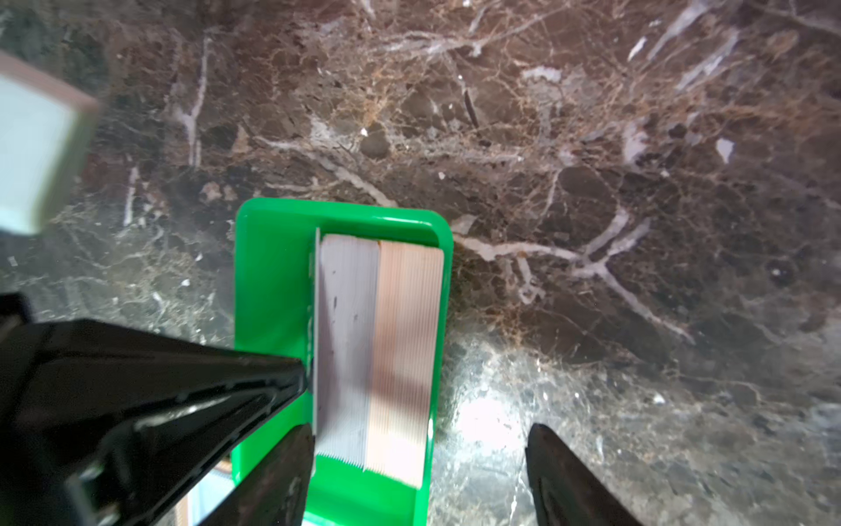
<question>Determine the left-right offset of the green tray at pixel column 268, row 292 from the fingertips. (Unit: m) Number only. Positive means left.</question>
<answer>+0.069</answer>
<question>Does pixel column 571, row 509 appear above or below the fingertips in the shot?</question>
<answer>below</answer>
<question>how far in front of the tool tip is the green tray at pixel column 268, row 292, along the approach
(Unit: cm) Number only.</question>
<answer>6.1</answer>
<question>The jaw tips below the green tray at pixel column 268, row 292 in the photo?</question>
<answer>yes</answer>
